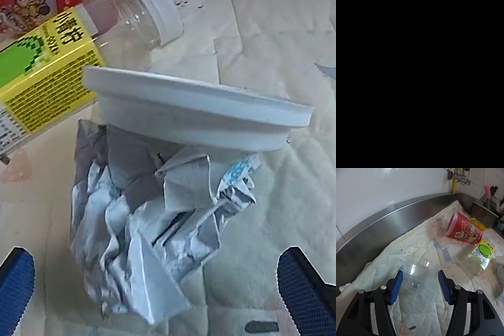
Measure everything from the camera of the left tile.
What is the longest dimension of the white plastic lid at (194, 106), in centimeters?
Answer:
My estimate is 6.7 cm.
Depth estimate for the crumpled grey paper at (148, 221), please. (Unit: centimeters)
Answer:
The depth is 11.4 cm.
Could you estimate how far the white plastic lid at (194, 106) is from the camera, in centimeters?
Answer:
It's 10.1 cm away.
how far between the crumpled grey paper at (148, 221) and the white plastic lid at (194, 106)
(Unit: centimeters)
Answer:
approx 4.0 cm
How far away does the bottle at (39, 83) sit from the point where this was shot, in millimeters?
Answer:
About 185 mm.
